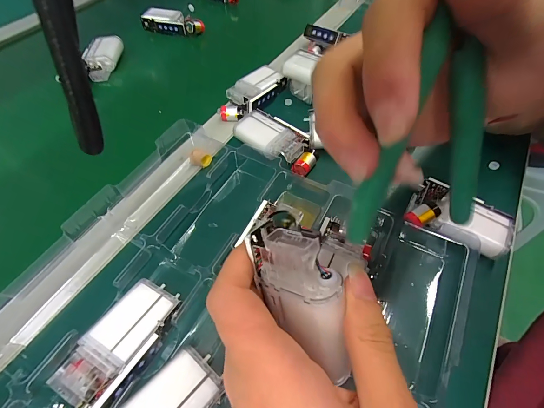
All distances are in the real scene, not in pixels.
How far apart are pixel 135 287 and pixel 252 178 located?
0.145 metres

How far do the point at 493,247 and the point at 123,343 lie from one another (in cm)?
28.5

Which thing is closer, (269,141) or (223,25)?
(269,141)

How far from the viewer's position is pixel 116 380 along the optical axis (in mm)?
172

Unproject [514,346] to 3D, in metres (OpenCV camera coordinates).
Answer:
(0.223, 0.131, 0.261)

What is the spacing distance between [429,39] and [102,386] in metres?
0.238

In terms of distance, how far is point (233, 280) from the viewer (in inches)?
4.88

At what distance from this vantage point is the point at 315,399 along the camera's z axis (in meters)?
0.098

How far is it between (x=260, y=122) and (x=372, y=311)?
9.41 inches

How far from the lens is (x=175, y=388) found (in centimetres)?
17.3

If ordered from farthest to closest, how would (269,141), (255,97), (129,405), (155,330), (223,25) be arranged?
(223,25)
(255,97)
(269,141)
(155,330)
(129,405)

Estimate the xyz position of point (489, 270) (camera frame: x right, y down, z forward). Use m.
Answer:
(0.183, 0.056, 0.239)

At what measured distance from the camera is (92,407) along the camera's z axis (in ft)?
0.531

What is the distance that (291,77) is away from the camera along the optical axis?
348 mm

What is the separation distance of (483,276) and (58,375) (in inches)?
12.54

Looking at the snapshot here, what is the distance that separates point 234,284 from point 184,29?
0.490m

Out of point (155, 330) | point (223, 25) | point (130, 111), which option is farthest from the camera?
point (223, 25)

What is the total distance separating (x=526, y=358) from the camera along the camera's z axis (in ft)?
0.814

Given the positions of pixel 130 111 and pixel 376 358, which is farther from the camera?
pixel 130 111

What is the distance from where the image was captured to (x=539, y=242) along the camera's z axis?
0.422 meters

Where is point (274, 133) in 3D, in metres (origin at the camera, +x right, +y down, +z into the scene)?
(0.002, -0.075, 0.302)

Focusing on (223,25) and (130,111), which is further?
(223,25)

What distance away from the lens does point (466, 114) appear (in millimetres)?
120
